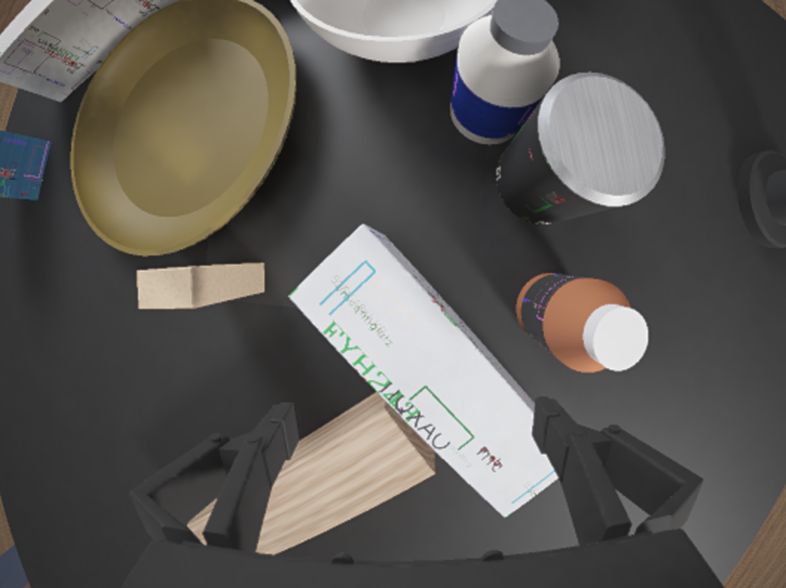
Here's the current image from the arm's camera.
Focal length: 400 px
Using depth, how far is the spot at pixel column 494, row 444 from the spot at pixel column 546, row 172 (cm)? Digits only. 13.6
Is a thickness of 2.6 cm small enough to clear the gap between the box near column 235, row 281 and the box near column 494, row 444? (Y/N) Y
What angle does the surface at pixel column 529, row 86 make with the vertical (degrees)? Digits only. 29
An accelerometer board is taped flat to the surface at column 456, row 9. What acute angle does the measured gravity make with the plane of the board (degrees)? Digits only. 49
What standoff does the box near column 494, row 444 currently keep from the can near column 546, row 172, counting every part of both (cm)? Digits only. 7.8
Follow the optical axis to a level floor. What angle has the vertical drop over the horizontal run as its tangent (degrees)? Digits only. 83
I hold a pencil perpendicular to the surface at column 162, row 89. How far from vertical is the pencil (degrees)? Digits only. 0
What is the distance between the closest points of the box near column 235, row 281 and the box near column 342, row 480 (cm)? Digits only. 11.1
